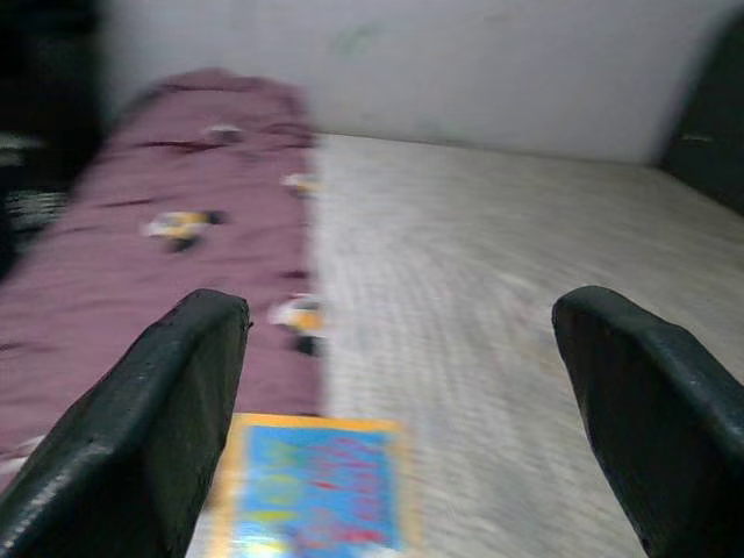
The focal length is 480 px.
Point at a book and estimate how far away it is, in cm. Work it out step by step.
Location: (310, 487)
Endpoints: (217, 485), (405, 485)
Apparent span = 405 - 217 = 188 px
Real span ≈ 18.4 cm
Distance = focal length × real span / apparent span = 480 × 18.4 / 188 = 47.0 cm
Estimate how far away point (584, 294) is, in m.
0.096
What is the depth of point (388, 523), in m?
0.458
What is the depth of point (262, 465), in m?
0.465
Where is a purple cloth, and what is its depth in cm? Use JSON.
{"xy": [55, 353], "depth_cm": 56.4}
